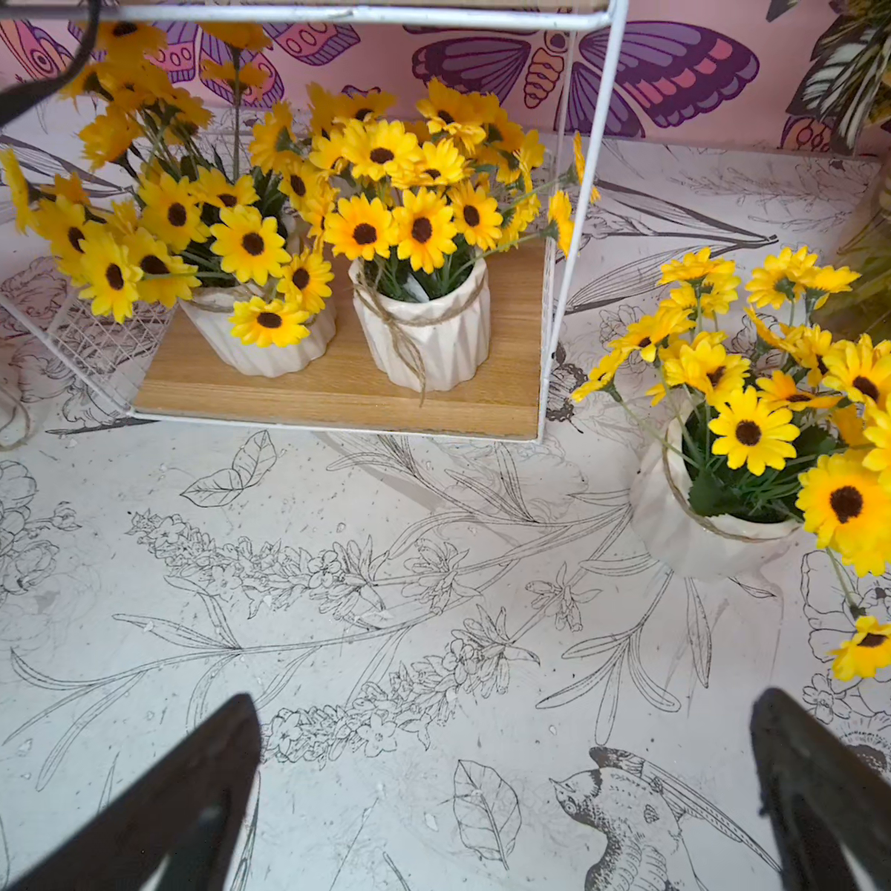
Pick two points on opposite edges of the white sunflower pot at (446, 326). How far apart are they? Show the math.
Real size ≈ 7.9 cm
Edge pixels: (362, 327), (490, 323)
Size in the image = √((490 − 362)² + (327 − 323)²) = 128 px
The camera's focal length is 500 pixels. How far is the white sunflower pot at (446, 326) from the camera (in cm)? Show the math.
Depth = focal length × real size ÷ size in the image = 500 × 7.9 ÷ 128 = 30.9 cm
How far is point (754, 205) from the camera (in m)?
0.479
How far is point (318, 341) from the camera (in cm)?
34.4
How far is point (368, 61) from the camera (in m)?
0.524
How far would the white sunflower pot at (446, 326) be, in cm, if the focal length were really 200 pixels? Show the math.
Depth = focal length × real size ÷ size in the image = 200 × 7.9 ÷ 128 = 12.3 cm
